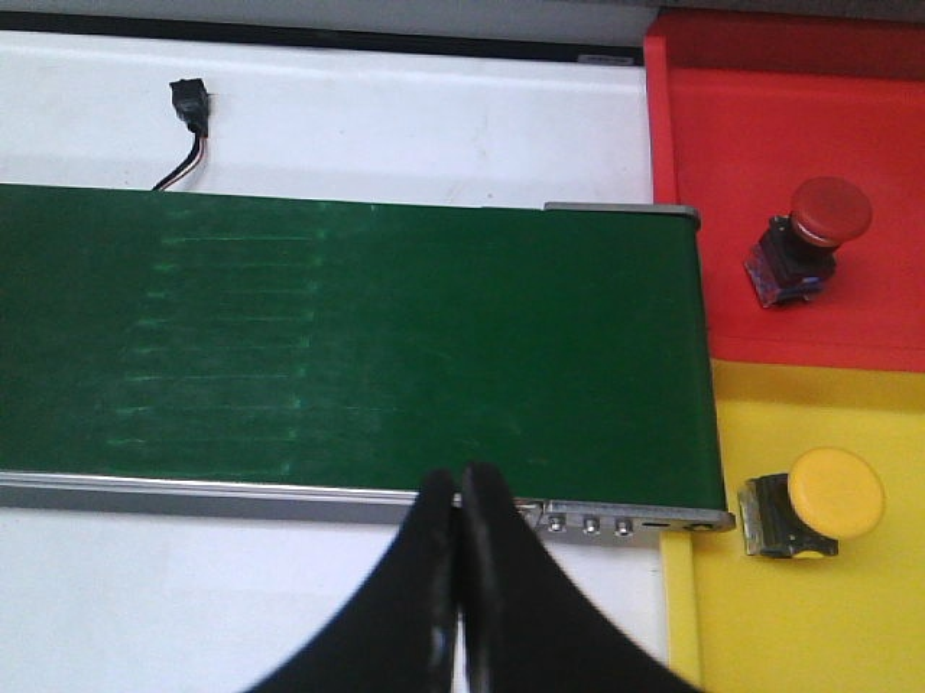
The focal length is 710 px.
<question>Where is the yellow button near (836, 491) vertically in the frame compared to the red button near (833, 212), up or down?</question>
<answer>Down.</answer>
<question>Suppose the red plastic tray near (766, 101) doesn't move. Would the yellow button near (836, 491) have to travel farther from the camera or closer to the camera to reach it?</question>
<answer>Farther.</answer>
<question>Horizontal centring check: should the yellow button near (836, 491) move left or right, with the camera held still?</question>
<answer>Left.</answer>
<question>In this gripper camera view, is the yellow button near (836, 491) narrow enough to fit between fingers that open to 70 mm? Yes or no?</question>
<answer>Yes.</answer>
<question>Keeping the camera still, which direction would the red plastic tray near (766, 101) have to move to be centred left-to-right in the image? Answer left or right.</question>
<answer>Left.</answer>
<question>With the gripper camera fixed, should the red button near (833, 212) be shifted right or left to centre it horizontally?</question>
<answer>Left.</answer>
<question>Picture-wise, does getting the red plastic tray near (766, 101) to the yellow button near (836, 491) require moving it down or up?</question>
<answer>Down.</answer>
